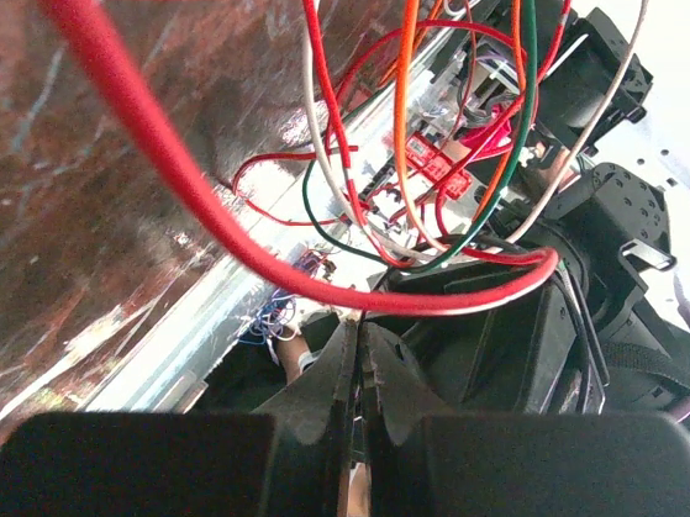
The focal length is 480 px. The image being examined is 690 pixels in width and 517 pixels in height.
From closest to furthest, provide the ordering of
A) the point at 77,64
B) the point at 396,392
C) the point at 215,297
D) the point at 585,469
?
1. the point at 585,469
2. the point at 77,64
3. the point at 396,392
4. the point at 215,297

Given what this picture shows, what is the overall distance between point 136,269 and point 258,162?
0.157 ft

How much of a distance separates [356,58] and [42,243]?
0.118 metres

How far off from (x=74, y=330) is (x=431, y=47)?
0.272 meters

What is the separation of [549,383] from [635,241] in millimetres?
155

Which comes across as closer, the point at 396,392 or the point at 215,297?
the point at 396,392

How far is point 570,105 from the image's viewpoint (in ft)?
1.304

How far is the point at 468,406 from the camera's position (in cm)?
15.3

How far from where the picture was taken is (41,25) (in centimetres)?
4.6

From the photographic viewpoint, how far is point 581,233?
271mm

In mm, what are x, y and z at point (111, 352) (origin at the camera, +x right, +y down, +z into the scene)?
(-75, 30, 157)

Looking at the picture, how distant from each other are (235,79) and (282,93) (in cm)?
3.1

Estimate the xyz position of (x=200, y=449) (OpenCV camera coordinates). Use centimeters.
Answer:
(-1.0, 1.3, 3.3)

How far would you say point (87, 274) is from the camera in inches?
3.76

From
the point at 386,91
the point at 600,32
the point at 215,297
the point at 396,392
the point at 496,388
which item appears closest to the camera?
the point at 396,392

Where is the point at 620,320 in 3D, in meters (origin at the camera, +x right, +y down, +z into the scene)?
(0.147, 0.033, 0.252)

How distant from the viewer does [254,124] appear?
4.70 inches

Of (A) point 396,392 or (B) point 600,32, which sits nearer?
(A) point 396,392

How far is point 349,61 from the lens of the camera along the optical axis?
0.510 feet

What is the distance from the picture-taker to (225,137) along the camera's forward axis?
10.8cm

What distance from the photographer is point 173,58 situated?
0.068 meters

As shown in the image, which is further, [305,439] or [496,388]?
[496,388]
